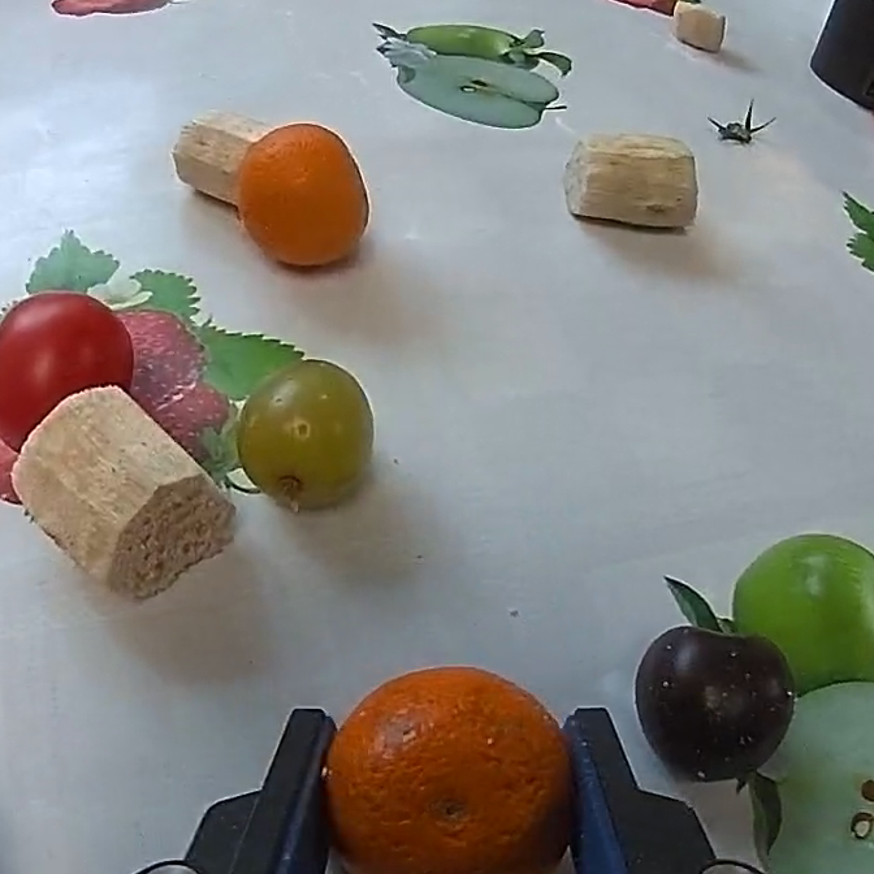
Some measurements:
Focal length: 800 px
[request] How wide must the gripper open to fit around the green grape-like fruit? Measure in mm. Roughly is fine.
[reply] 26
[request] Which one is less deep in the scene, the red tomato or the orange?
[reply] orange
[request] The dark plum at column 713, row 702 to the orange at column 442, row 804, how far? Measure in mm. Roughly is fine.
[reply] 51
